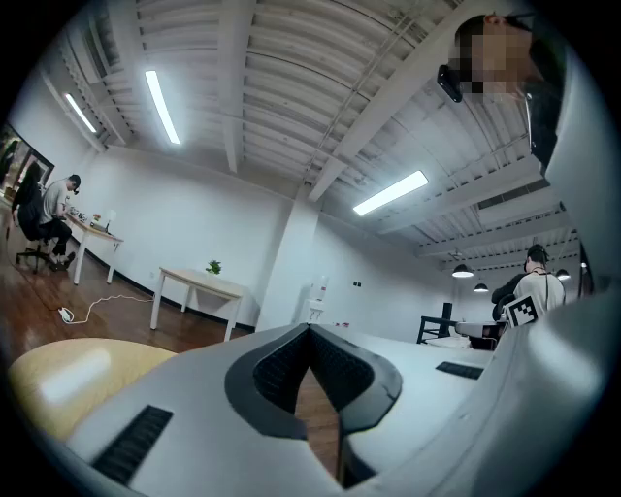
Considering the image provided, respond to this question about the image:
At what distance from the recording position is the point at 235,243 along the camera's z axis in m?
2.288

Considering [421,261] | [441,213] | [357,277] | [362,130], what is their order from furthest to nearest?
[421,261] → [357,277] → [441,213] → [362,130]

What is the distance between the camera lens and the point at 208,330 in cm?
165.3

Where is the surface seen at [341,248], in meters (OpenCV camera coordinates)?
(0.631, 0.001, 2.895)

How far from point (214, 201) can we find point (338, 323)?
10.527ft

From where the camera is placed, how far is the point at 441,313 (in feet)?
12.560

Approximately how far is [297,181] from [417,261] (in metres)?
3.822

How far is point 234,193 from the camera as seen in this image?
2.363 metres

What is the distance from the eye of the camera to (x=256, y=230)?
7.972 ft

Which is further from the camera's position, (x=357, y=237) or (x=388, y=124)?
(x=357, y=237)

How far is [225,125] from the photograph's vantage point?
1369mm

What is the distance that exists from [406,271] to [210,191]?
15.496ft

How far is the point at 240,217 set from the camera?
7.732 feet

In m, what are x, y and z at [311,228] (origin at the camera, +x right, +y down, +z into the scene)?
(0.043, -0.343, 2.576)

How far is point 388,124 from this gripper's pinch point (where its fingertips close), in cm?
200.6

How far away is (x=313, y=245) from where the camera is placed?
8.939 ft

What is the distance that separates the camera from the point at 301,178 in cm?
256.3

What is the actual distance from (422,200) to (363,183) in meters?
1.396

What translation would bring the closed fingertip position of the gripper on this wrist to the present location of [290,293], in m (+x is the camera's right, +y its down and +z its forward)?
(-0.313, 0.686, 2.193)

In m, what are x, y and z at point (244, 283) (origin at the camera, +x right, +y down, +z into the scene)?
(-1.072, 0.591, 2.258)

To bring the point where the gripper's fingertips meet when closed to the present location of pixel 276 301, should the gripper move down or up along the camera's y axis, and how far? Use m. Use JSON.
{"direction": "down", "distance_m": 0.791}

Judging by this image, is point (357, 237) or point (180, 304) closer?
point (180, 304)

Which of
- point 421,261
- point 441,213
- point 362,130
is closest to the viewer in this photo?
point 362,130

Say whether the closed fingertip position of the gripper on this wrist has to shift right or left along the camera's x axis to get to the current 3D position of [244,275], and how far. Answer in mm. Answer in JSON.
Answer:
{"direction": "left", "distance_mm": 1083}

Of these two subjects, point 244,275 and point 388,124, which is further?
point 244,275

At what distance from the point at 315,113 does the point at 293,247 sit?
6.278 feet

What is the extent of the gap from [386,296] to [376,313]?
0.456 metres
